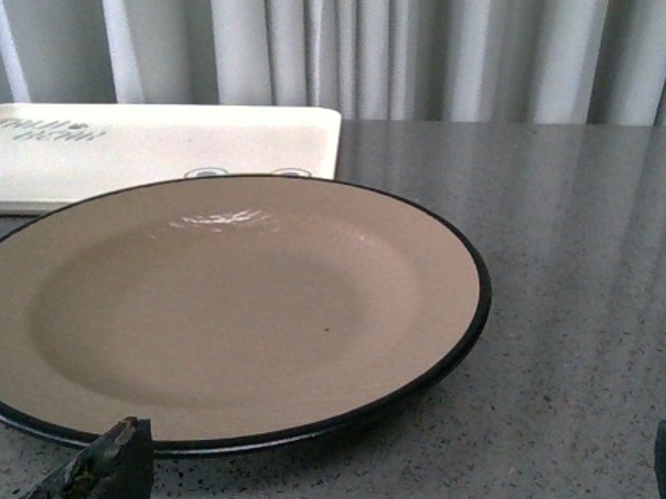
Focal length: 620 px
Could you work out the distance between the spot at column 315, row 38 and the spot at column 498, row 296? [centimetres]
40.9
Is the spot at column 439, row 454 nearer to the point the photo was taken from than the spot at column 498, row 296? Yes or no?
Yes.
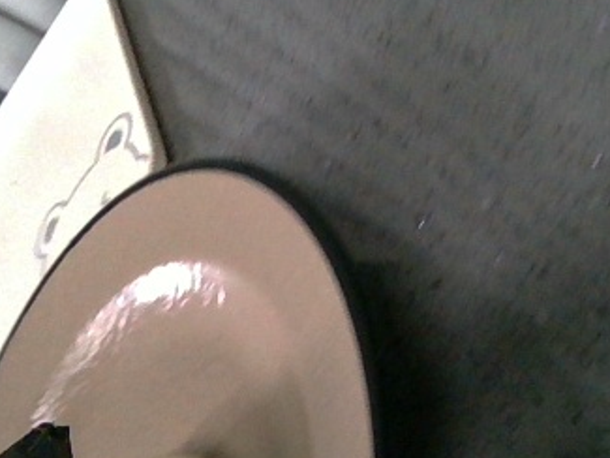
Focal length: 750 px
Could you work out the distance between the spot at column 597, row 340 and the spot at column 169, row 128? [centimetres]
25.6
Is the spot at column 229, row 442 nearer to the point the photo was taken from than the spot at column 597, row 340? Yes or no?
No.
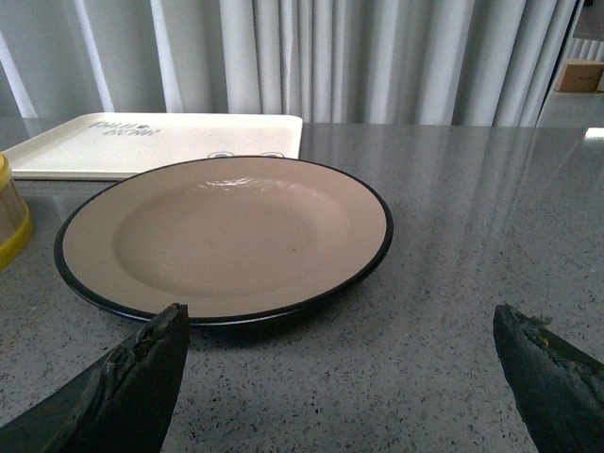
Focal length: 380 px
Could you work out the distance between the spot at column 72, row 51 and the spot at column 21, row 342? [centimetres]
64.2
Is the spot at column 21, row 342 nearer to the point the photo was taken from than the spot at column 72, row 51? Yes or no?
Yes.
